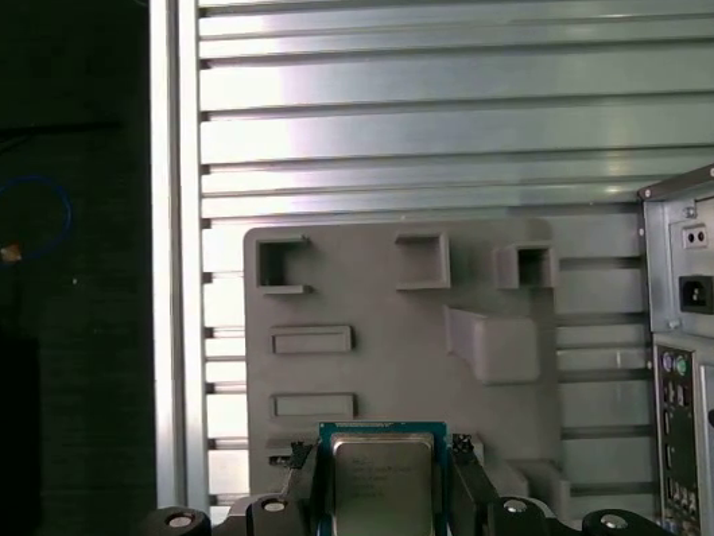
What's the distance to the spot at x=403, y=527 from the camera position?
14.9 centimeters
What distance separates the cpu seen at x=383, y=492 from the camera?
15.0 centimeters
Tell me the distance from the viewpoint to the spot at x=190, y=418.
38.5 centimeters
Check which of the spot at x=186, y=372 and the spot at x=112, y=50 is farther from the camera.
the spot at x=112, y=50
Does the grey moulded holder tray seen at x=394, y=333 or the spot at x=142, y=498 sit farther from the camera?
the spot at x=142, y=498
